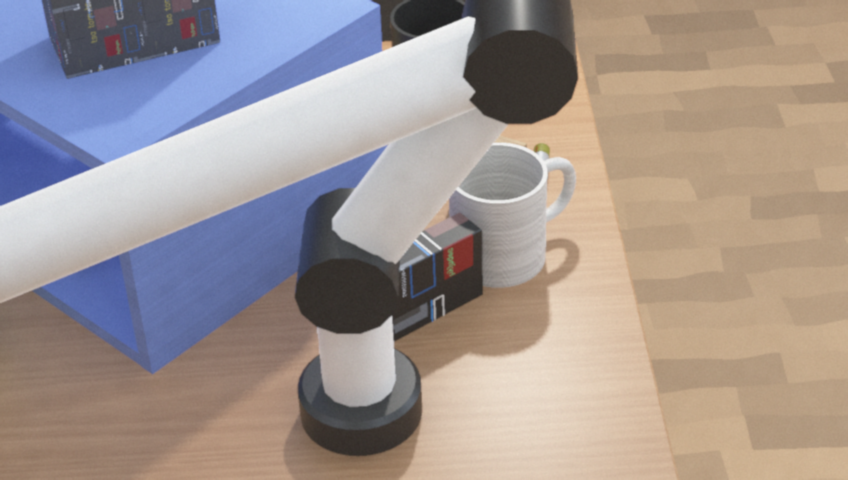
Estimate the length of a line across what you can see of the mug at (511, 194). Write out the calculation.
Physical span: about 9.8 cm
Endpoints: (483, 263), (530, 150)
Span in the image = sqrt((530 - 483)^2 + (263 - 150)^2) = 122 px
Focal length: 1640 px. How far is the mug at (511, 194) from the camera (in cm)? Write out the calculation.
Distance from the camera = focal length * physical span / span in the image = 1640 * 9.8 / 122 = 131.7 cm
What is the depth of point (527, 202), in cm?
125.1
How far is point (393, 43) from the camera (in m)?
1.426
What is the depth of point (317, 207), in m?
1.104
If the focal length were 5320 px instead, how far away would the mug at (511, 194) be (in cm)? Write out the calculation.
Distance from the camera = focal length * physical span / span in the image = 5320 * 9.8 / 122 = 427.3 cm
